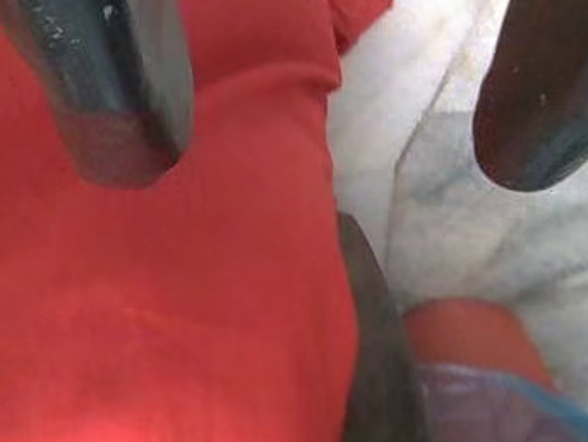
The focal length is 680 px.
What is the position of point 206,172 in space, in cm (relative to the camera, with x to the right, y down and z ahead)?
(-4.3, -2.4, 33.1)

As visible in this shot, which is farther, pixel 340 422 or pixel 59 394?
pixel 340 422

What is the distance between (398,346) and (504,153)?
1.432 ft

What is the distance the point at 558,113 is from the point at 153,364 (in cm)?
19.7

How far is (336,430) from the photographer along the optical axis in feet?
0.969

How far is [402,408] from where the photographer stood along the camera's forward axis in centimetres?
46.3

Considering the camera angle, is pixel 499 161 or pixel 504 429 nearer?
pixel 499 161

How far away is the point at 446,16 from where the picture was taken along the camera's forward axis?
2.021ft

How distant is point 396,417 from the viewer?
1.495 ft

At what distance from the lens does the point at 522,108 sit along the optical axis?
8.7cm

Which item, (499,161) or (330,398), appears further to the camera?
(330,398)

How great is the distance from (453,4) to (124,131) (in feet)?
1.929

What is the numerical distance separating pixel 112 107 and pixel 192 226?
0.230 metres

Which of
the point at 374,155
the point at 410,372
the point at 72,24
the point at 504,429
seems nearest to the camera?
the point at 72,24

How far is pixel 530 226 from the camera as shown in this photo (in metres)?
0.739

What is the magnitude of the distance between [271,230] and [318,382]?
77mm

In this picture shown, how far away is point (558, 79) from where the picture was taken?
0.077 meters

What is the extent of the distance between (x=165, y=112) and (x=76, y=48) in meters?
0.020

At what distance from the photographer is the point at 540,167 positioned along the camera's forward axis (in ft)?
0.298

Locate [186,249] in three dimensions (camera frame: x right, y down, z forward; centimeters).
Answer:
(-4.6, 1.2, 28.9)

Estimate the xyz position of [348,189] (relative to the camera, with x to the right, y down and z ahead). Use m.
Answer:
(0.059, -0.035, 0.738)

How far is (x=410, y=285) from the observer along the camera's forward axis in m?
0.804

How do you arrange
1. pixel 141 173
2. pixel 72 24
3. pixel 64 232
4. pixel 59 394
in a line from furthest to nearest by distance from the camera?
pixel 64 232, pixel 59 394, pixel 141 173, pixel 72 24
